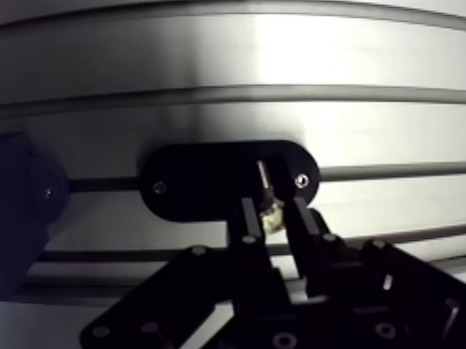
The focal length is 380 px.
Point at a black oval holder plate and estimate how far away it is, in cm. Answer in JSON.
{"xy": [199, 176], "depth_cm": 21.2}
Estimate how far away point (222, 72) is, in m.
0.21
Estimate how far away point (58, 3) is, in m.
0.19
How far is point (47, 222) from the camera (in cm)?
22.3
